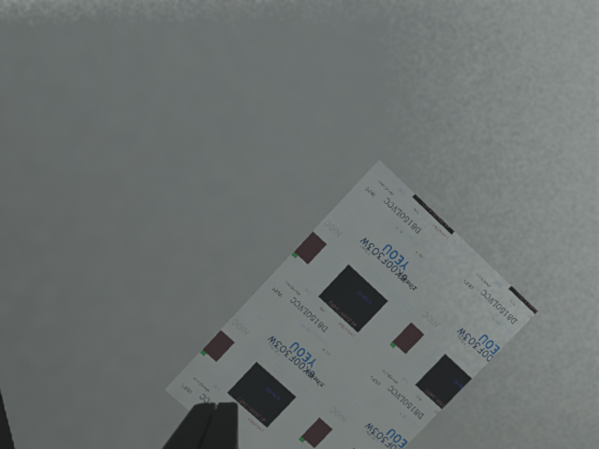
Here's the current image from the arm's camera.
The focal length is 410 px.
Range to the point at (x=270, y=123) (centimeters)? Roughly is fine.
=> 38 centimeters
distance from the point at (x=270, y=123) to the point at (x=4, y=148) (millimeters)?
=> 243 millimeters
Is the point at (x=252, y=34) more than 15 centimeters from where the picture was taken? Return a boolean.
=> true
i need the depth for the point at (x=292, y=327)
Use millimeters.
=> 391 millimeters
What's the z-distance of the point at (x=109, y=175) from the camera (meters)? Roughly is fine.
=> 0.38 meters
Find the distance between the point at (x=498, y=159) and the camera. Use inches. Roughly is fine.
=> 15 inches
